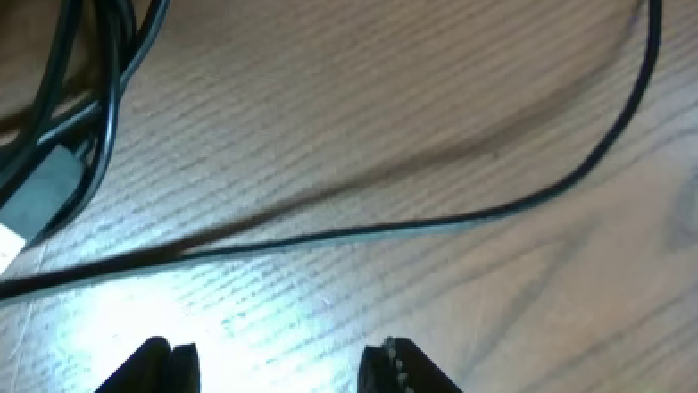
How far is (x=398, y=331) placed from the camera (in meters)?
0.23

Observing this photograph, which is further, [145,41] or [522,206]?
[522,206]

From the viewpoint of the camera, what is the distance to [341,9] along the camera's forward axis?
0.607 ft

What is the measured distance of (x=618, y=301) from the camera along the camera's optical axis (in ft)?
0.92

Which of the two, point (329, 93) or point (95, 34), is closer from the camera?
point (95, 34)

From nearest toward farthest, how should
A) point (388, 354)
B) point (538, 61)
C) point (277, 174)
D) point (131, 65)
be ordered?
1. point (388, 354)
2. point (131, 65)
3. point (277, 174)
4. point (538, 61)

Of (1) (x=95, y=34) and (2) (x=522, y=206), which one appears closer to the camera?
(1) (x=95, y=34)

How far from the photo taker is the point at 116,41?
146 millimetres

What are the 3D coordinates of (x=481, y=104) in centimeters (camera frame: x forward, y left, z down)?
(21.9, -4.8, -3.4)

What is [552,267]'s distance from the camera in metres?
0.26

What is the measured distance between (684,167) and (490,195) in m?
0.11

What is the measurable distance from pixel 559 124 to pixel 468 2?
6.5 cm

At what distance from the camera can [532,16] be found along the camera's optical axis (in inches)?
8.64

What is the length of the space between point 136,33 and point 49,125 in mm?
35

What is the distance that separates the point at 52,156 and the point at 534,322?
0.20m

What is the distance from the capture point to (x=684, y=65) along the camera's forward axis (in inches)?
10.27

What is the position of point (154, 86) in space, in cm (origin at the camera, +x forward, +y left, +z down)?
(16.5, 5.8, -3.2)

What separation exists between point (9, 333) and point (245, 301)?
73mm

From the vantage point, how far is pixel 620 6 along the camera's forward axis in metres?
0.24

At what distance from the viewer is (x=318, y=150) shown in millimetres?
194

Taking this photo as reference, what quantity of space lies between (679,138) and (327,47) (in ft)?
0.57

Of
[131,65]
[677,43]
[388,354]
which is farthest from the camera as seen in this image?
[677,43]

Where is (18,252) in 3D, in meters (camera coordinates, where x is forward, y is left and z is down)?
(0.150, 0.091, 0.016)
